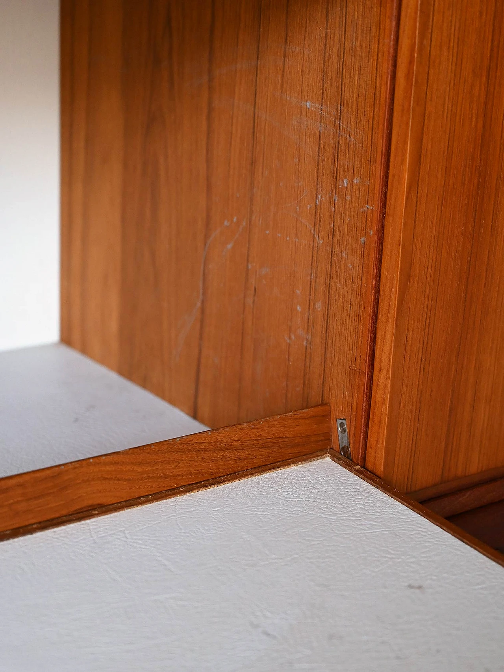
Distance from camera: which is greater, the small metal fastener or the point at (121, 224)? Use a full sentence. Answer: Depth comparison of the small metal fastener and the point at (121, 224): the farther is the point at (121, 224).
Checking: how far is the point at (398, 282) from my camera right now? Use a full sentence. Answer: The point at (398, 282) appears at a camera distance of 669 millimeters.
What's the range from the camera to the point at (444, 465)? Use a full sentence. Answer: In this image, the depth of the point at (444, 465) is roughly 727 millimeters.
